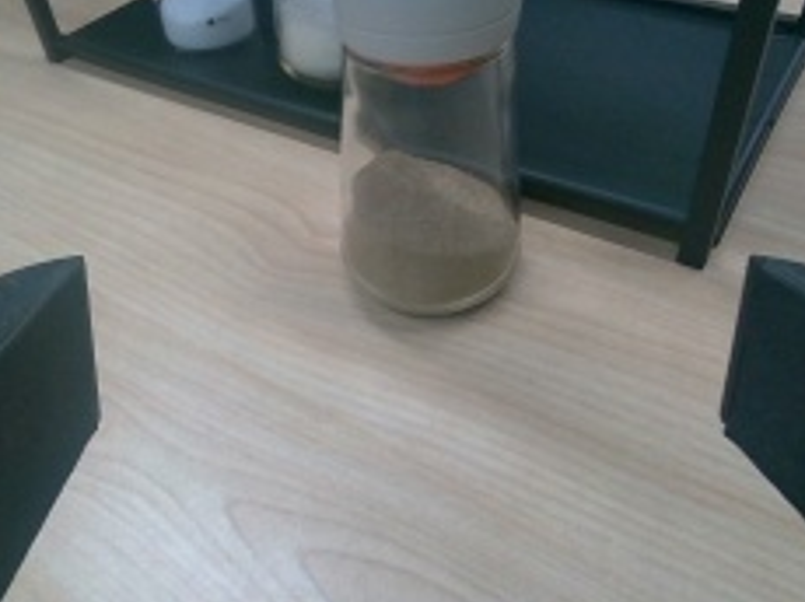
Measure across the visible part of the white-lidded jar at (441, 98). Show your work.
Real size ~ 5.3 cm
Endpoints: (344, 98), (509, 98)
Size in pixels = 509 - 344 = 165 px
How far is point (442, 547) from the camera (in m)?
0.22
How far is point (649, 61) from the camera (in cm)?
39.7
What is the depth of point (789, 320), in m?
0.09
